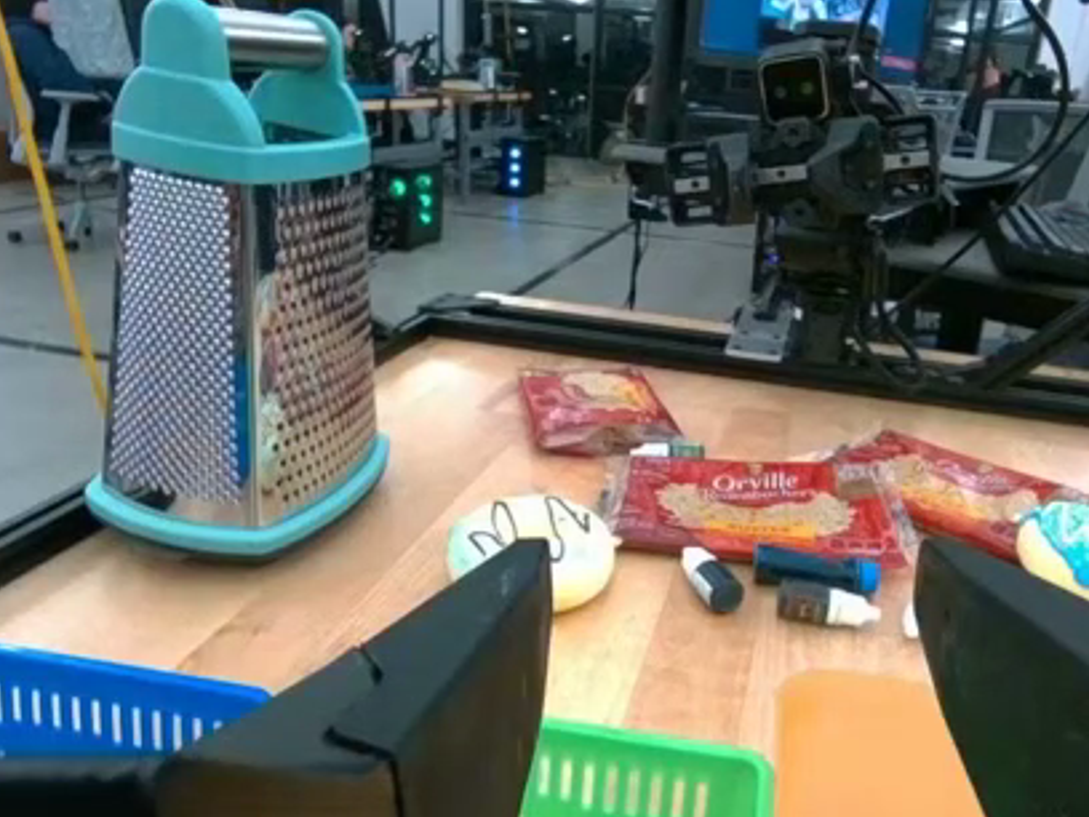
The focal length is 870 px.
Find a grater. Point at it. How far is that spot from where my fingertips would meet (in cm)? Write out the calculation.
Where the fingertips would meet: at (733, 568), depth ≈ 11.0 cm
Grater: at (246, 444), depth ≈ 40.9 cm
Forward = object depth - fingertip depth = 40.9 - 11.0 = 29.9 cm
Right of the fingertips ≈ -20.3 cm
Down from the fingertips ≈ -0.6 cm
Straight-line distance = √(forward² + right² + down²) = √(29.9² + (-20.3)² + (-0.6)²) = 36.1 cm
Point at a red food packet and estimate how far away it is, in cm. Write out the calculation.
Pixel: (596, 409)
Opposite edges: (529, 412), (665, 412)
Size in the image = 665 - 529 = 136 px
Actual size ≈ 10.1 cm
Distance from the camera = focal length × actual size / size in the image = 870 × 10.1 / 136 = 64.6 cm
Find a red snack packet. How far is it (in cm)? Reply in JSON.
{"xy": [970, 500], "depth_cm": 53.6}
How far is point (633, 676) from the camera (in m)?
0.382
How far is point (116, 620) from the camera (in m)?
0.388
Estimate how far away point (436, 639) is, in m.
0.077
